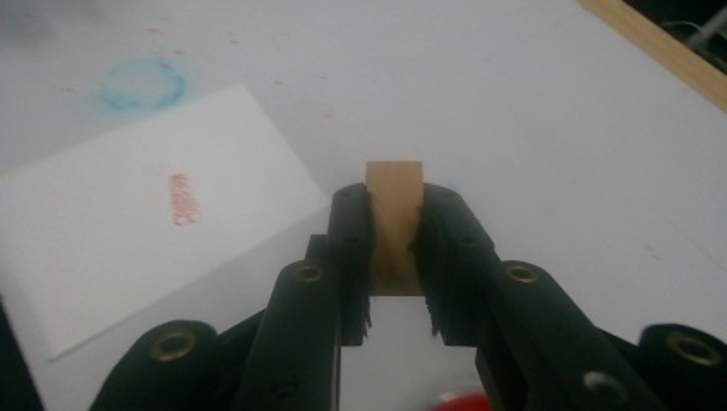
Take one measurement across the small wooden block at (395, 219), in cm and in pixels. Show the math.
True size ≈ 3.7 cm
Edges: (395, 161), (395, 295)
Size in pixels = 295 - 161 = 134 px
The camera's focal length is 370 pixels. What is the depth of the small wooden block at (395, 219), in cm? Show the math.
Distance = focal length · true size / size in pixels = 370 · 3.7 / 134 = 10.2 cm
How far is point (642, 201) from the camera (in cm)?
26.1
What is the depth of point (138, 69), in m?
0.24
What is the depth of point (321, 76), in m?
0.27
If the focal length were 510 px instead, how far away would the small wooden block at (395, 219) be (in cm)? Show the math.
Distance = focal length · true size / size in pixels = 510 · 3.7 / 134 = 14.1 cm
